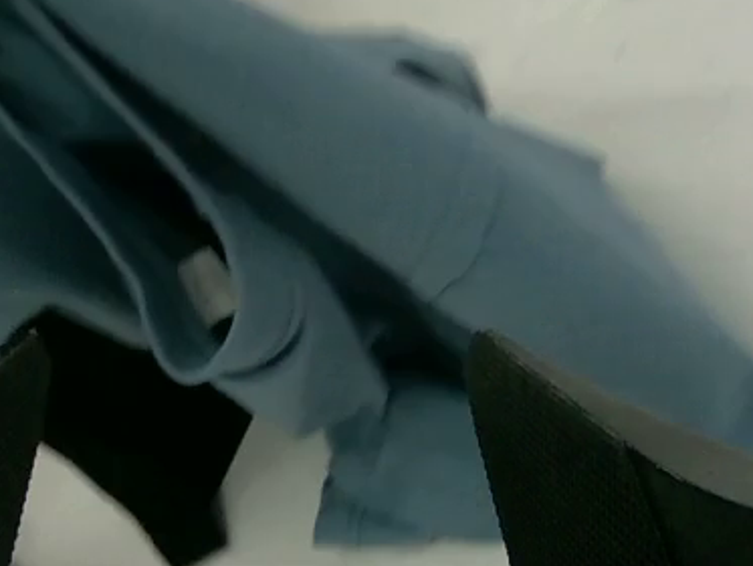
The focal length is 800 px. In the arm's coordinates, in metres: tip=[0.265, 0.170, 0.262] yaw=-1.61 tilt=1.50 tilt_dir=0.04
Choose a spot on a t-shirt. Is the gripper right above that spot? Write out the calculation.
T-shirt: at (311, 168)
Where the gripper would land: (722, 554)
Offset right in the image ≈ -0.021 m
Offset up in the image ≈ 0.076 m
Image right, in the arm's axes = (cos(yaw), sin(yaw)) = (cos(-1.61), sin(-1.61)) = (-0.039, -0.999)
Image up, in the arm's axes = (-sin(yaw), cos(yaw)) = (0.999, -0.039)
Move = offset right × image right + offset up × image up = -0.021 × (-0.039, -0.999) + 0.076 × (0.999, -0.039) = (0.077, 0.018) m
Goal = tip + move = (0.265, 0.170) + (0.077, 0.018) = (0.342, 0.188) m
Distance to move = √(0.077² + 0.018²) = 0.079 m
Lined up (within 0.02 m)? 0.079 ≥ 0.02, so no
